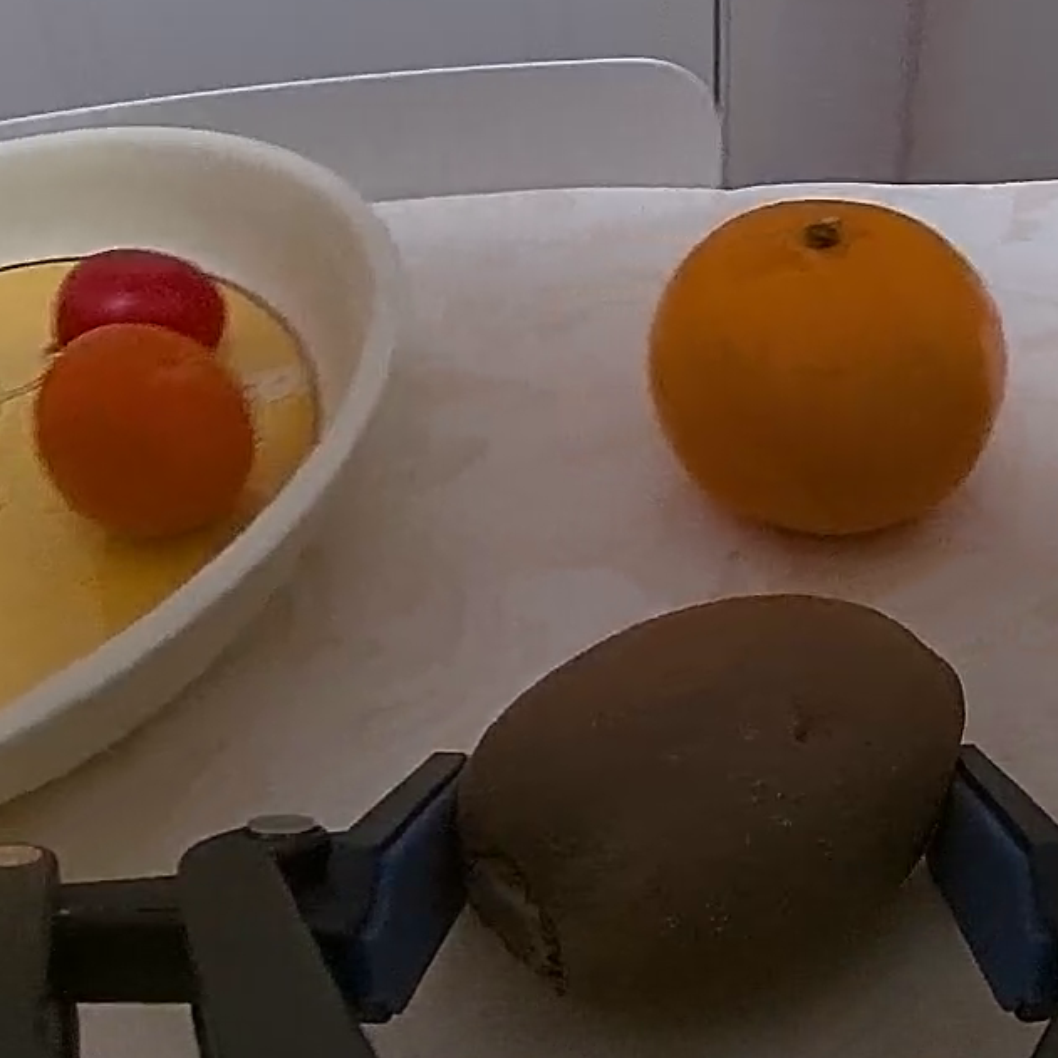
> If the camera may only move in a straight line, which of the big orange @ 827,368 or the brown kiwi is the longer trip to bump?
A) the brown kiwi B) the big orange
B
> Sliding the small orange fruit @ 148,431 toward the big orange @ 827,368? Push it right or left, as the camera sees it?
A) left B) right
B
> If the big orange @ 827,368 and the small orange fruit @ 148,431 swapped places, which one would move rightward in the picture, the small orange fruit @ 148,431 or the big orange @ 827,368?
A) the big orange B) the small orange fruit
B
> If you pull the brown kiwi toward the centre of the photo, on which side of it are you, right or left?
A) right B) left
B
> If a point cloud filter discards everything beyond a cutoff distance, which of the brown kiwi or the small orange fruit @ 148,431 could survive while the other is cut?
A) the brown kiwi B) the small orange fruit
A
